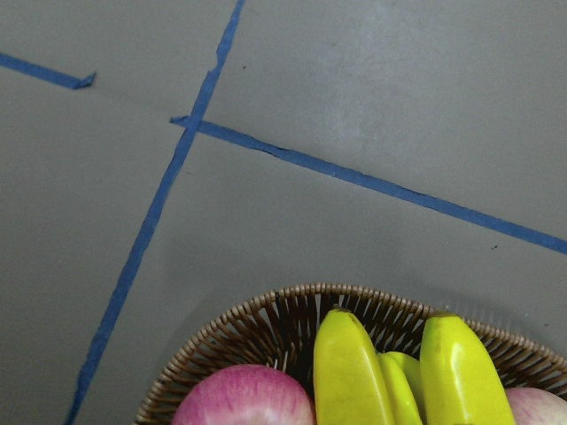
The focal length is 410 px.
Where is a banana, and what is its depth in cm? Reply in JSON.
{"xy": [349, 385], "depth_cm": 19.8}
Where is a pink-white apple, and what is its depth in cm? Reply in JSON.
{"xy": [534, 406], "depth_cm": 21.8}
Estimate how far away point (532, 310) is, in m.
0.29
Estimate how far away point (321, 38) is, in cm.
32.6
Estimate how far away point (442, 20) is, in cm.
33.5
